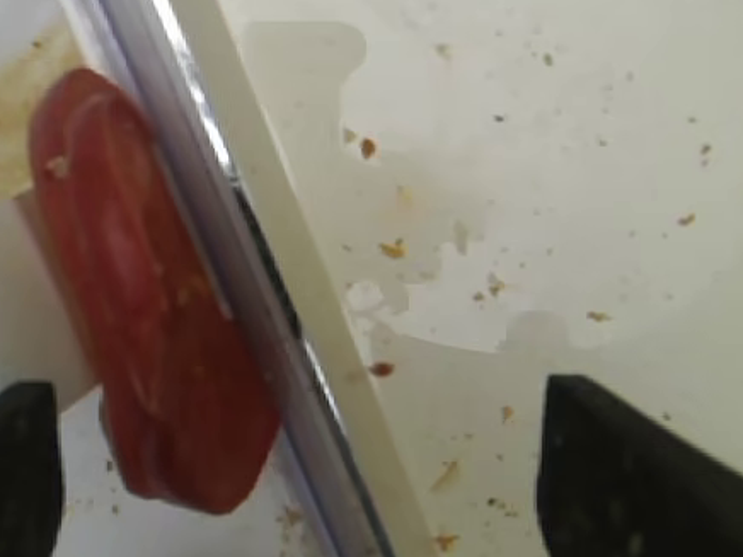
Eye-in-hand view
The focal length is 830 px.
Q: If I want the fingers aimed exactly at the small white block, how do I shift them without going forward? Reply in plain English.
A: Needs 2.0 inches to the left and 0.3 inches up to point at the small white block.
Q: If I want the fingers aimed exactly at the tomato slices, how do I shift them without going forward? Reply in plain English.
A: Needs 1.0 inches to the left and 0.1 inches up to point at the tomato slices.
